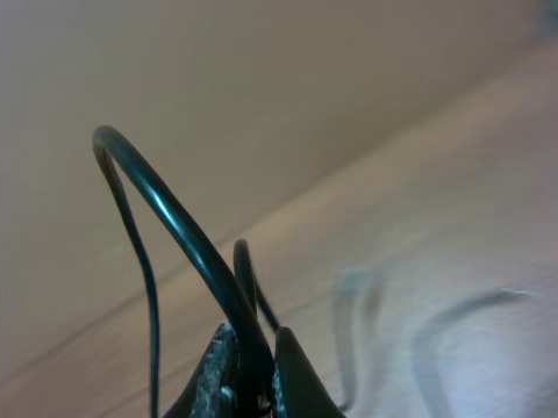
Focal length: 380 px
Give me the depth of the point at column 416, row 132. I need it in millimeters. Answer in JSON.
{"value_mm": 549}

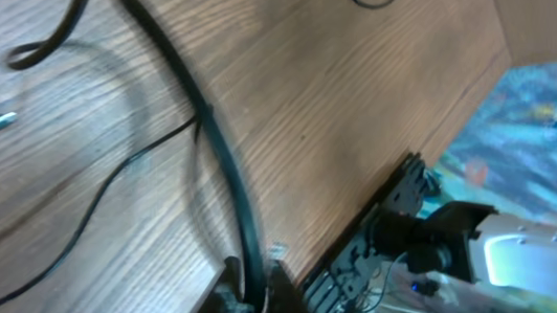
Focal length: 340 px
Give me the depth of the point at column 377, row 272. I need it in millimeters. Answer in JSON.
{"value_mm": 504}

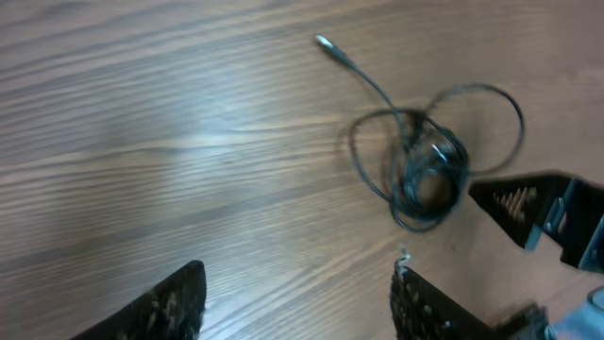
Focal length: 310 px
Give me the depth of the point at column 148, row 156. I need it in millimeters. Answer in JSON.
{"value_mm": 274}

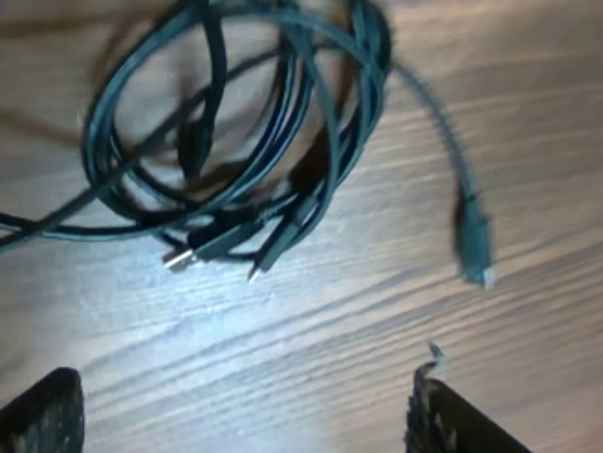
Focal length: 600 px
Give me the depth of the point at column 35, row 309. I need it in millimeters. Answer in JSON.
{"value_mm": 248}

